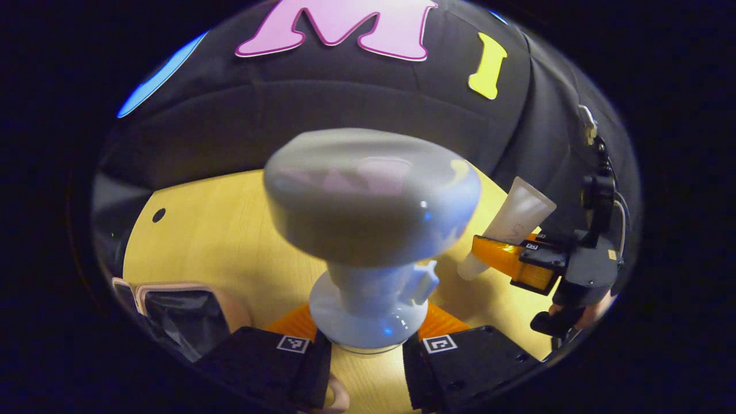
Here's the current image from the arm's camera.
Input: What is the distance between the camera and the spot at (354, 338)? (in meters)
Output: About 0.068 m
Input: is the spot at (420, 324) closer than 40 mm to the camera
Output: No
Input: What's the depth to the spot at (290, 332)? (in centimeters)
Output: About 6.8 cm
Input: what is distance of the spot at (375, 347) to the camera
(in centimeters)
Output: About 6.6 cm
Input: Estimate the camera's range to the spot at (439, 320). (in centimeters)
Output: About 8.2 cm
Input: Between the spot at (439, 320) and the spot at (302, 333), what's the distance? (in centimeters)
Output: About 7.4 cm
